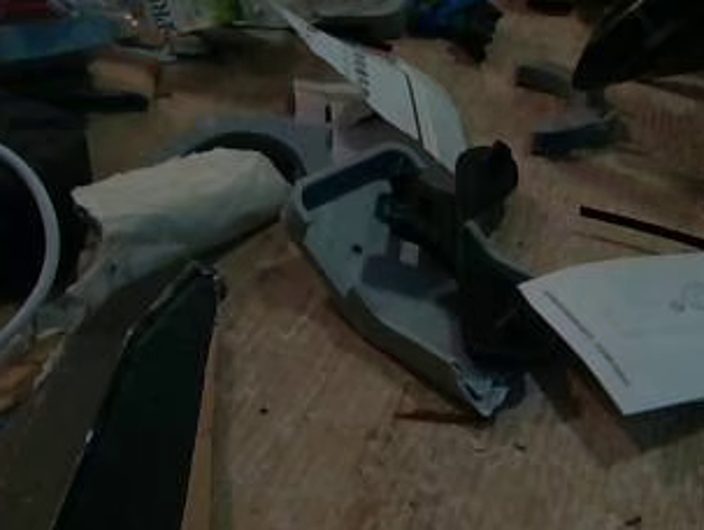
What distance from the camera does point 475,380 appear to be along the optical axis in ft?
0.82

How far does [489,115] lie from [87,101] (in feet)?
0.52

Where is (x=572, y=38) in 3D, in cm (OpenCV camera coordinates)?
(10.8, -11.1, 44.8)

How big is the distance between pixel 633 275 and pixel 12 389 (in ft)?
0.56

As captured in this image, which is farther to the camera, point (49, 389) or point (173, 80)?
point (173, 80)

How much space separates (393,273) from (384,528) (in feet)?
0.27

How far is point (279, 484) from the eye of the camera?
0.746 ft

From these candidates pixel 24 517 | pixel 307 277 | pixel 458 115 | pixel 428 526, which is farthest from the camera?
pixel 458 115

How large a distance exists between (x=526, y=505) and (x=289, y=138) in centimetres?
15.7

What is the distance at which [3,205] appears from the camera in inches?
10.61

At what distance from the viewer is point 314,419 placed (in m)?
0.24

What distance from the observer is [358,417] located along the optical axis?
0.804 ft

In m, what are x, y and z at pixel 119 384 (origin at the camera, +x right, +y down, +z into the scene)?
(-0.019, 0.010, 0.083)

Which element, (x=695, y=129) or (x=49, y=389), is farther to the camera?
(x=695, y=129)

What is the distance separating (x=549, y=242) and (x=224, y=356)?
113mm

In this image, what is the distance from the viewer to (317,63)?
0.43 m

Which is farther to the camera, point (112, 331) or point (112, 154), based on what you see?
point (112, 154)

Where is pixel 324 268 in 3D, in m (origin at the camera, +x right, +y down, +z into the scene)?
(-0.007, 0.000, 0.276)

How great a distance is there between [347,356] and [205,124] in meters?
0.12

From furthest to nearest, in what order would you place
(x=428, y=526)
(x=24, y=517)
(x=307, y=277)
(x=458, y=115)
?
(x=458, y=115) → (x=307, y=277) → (x=428, y=526) → (x=24, y=517)

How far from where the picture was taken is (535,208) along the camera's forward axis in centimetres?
32.4

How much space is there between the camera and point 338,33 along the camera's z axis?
44.6 centimetres

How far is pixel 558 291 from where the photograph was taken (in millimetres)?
266
